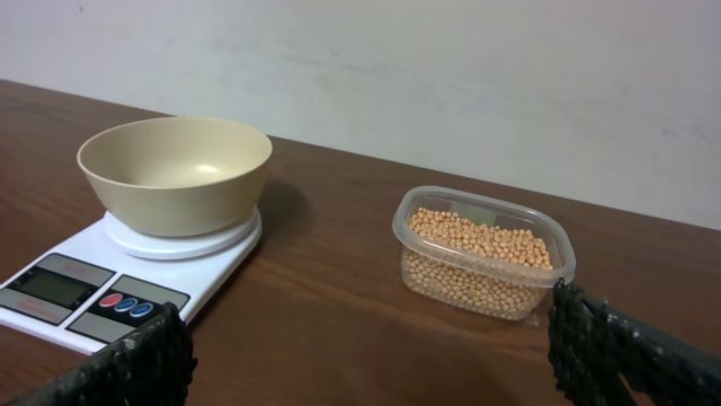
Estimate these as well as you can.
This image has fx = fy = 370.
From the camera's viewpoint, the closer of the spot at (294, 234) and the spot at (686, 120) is the spot at (294, 234).
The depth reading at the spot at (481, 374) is 11.2 inches.
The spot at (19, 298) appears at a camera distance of 11.0 inches.
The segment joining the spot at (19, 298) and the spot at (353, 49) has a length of 19.4 inches.
